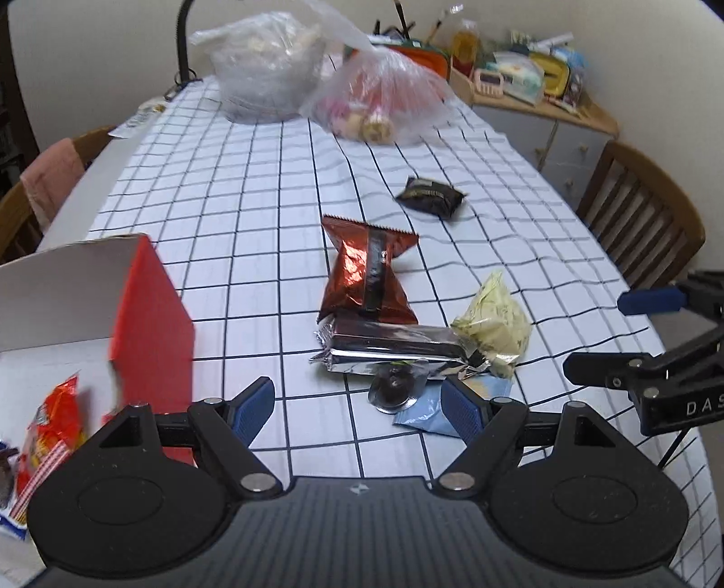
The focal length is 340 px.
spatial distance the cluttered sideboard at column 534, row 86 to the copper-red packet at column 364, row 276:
0.822 m
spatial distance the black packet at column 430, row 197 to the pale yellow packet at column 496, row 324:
0.190 m
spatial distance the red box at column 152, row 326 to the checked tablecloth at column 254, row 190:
0.269 m
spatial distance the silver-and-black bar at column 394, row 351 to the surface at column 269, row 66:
0.506 m
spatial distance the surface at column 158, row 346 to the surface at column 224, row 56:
0.548 m
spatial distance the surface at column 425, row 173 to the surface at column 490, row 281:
0.243 m
